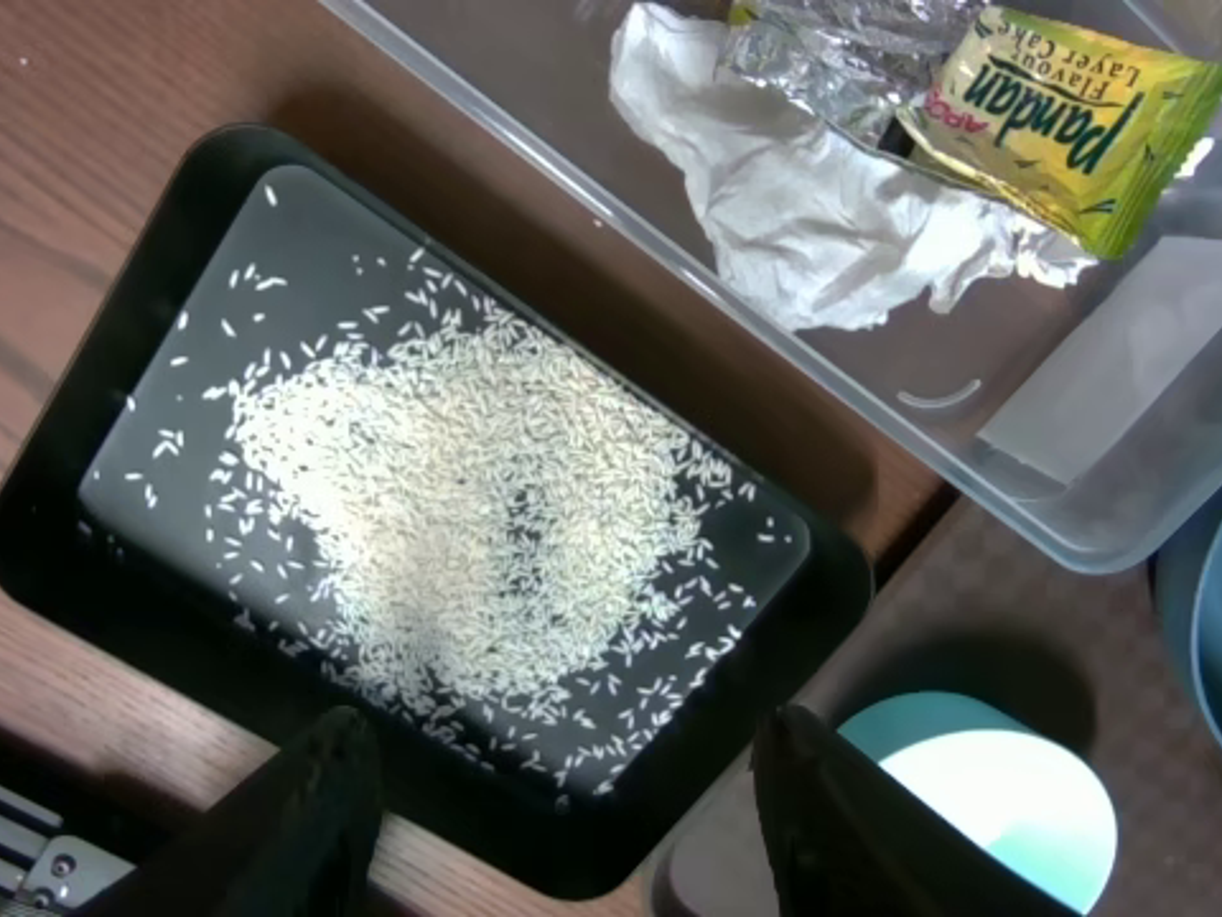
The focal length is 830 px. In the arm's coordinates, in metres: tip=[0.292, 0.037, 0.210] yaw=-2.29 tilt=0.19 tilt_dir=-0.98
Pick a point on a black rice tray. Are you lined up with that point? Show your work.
Black rice tray: pixel (148, 546)
Where the gripper would land: (526, 390)
Offset right in the image ~ -0.147 m
Offset up in the image ~ -0.063 m
Image right, in the arm's axes = (cos(yaw), sin(yaw)) = (cos(-2.29), sin(-2.29)) = (-0.659, -0.752)
Image up, in the arm's axes = (-sin(yaw), cos(yaw)) = (0.752, -0.659)
Move = offset right * image right + offset up * image up = -0.147 * (-0.659, -0.752) + (-0.063) * (0.752, -0.659) = (0.049, 0.152) m
New position = tip + move = (0.292, 0.037) + (0.049, 0.152) = (0.341, 0.189) m
Distance to move = sqrt(0.049**2 + 0.152**2) = 0.160 m
Lined up (within 0.02 m)? 0.160 >= 0.02, so no
